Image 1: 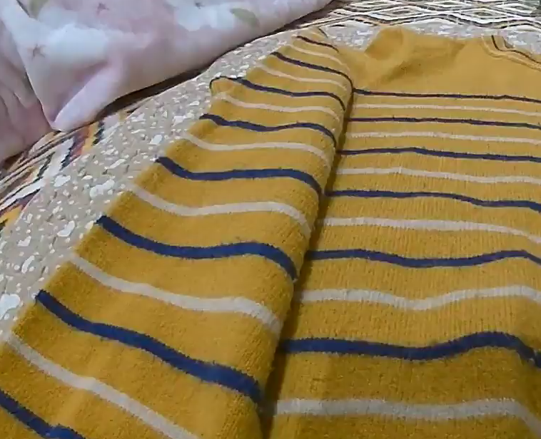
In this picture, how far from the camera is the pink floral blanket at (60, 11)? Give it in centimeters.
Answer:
37.5cm.
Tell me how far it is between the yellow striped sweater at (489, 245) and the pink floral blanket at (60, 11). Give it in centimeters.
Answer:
44.1cm.
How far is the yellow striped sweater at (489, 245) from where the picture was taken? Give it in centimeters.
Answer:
14.1cm.
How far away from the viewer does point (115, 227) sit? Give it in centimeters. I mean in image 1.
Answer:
17.4cm.
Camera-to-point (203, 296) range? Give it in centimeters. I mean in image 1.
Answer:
14.0cm.
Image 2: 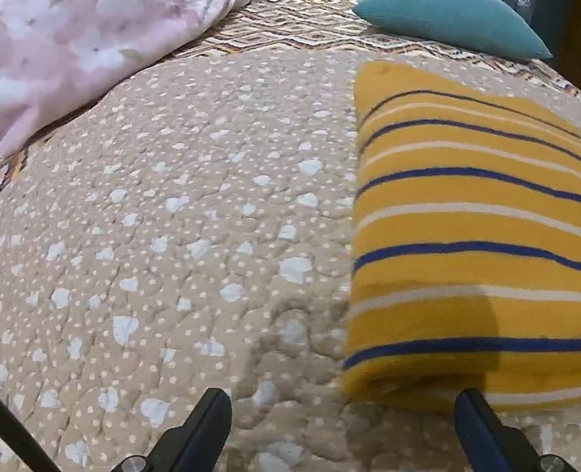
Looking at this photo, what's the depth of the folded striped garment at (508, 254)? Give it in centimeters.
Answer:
12.3cm.
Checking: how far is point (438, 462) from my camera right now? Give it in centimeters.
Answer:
10.4cm.
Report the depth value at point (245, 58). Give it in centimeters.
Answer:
47.9cm.
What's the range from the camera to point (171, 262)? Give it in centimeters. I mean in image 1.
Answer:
16.2cm.
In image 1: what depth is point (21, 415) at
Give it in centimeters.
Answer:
11.7cm.
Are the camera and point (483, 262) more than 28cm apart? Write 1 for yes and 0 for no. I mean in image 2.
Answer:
0
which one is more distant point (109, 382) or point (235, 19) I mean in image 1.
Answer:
Point (235, 19).
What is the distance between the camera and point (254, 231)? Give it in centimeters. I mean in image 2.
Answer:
20.3cm.
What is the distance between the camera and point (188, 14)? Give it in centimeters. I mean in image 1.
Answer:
46.5cm.
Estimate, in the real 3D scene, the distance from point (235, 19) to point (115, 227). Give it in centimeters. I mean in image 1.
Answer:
41.4cm.
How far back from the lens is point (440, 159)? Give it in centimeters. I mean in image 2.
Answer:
15.7cm.
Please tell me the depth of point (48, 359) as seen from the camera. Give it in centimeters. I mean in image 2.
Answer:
14.9cm.
